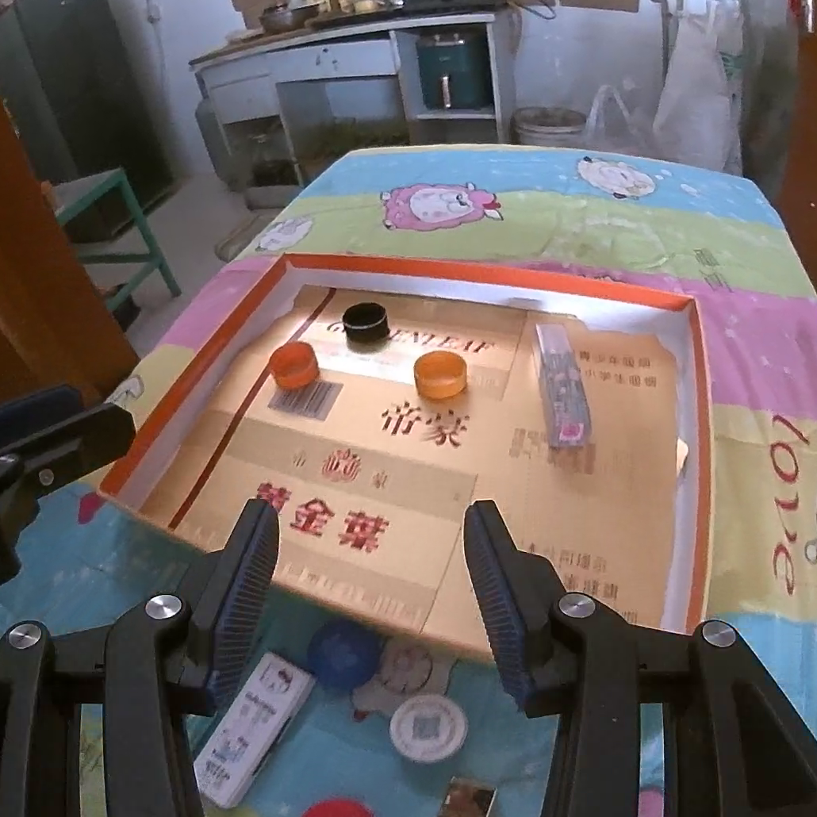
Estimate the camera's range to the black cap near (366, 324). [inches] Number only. 12.9
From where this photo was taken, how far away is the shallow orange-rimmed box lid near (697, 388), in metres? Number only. 0.224
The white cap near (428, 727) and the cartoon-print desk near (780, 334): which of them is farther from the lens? cartoon-print desk
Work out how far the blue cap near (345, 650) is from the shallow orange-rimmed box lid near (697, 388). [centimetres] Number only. 22.0
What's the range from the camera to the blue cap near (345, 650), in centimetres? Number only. 18.3
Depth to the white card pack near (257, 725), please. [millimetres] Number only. 166
